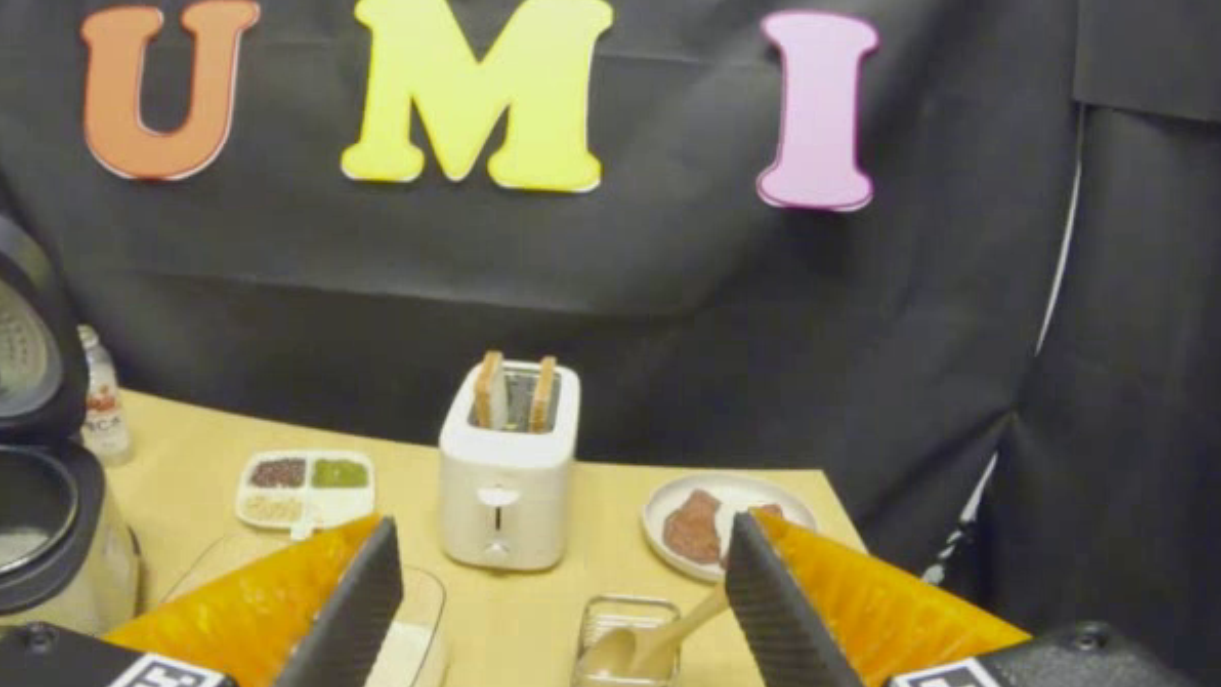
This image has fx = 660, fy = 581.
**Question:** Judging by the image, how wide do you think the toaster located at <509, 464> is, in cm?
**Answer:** 11.7 cm.

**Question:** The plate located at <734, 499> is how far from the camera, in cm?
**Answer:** 73.2 cm.

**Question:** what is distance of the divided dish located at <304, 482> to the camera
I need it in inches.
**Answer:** 27.9 in.

